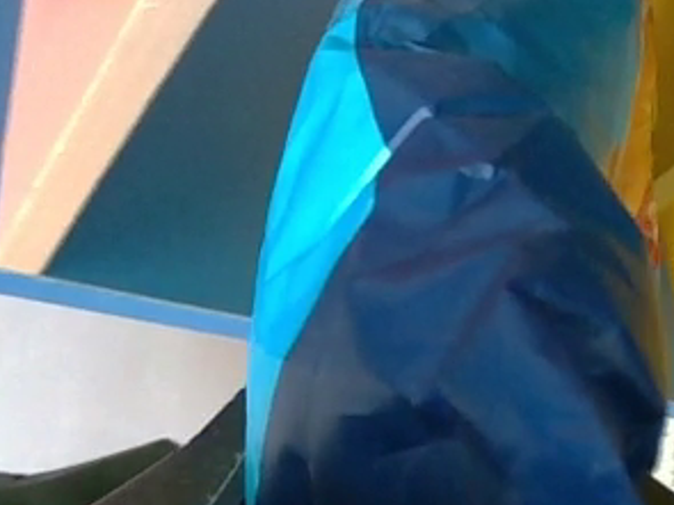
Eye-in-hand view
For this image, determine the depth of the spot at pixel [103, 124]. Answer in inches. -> 8.1 in or so.
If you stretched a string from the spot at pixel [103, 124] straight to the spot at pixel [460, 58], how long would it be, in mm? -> Just about 127 mm.
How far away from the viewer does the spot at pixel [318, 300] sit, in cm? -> It's 8.1 cm away.
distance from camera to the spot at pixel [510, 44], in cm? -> Approximately 9.7 cm.
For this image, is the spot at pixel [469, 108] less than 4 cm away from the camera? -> nope
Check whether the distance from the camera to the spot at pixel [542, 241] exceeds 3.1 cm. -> yep
